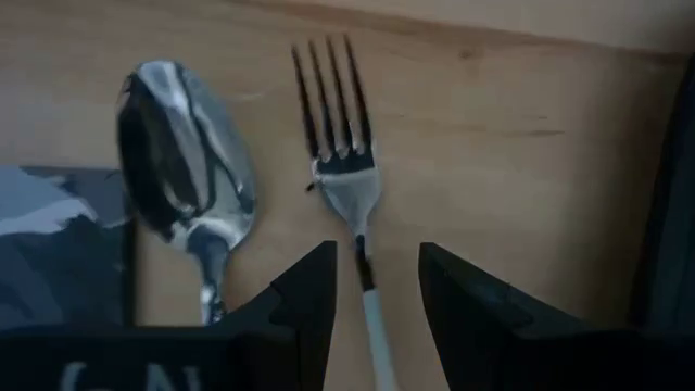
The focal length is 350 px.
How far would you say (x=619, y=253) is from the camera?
0.114 meters

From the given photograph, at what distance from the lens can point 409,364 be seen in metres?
0.117

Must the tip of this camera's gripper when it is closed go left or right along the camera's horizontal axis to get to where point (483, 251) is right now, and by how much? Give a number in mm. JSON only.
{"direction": "right", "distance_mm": 33}

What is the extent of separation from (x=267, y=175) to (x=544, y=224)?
9.1 centimetres

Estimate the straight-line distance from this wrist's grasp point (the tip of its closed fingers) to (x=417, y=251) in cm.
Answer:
1.3

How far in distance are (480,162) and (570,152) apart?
2.9cm

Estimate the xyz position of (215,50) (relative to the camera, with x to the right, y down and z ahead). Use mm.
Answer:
(-44, -48, 113)

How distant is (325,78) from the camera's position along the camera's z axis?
113 millimetres

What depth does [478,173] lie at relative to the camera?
113mm

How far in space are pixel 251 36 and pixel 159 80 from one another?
0.105 ft

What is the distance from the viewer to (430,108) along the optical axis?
0.370 feet

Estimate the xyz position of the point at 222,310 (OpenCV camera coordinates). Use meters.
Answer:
(-0.043, 0.037, 0.116)

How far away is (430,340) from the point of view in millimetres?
117

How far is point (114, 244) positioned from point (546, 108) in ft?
0.483

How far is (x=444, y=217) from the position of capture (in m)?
0.114

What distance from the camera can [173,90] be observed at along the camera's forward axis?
0.100 meters

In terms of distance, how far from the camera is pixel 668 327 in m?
0.092

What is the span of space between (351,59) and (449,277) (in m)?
0.074

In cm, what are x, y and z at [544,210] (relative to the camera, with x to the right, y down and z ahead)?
(6.3, 0.4, 11.3)

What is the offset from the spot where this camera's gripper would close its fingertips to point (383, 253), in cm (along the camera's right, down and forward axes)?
(0.1, -0.1, 0.6)

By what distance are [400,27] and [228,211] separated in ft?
0.261

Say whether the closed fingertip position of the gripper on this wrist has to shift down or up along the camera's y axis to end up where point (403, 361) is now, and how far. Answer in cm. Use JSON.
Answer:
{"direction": "down", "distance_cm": 3.5}
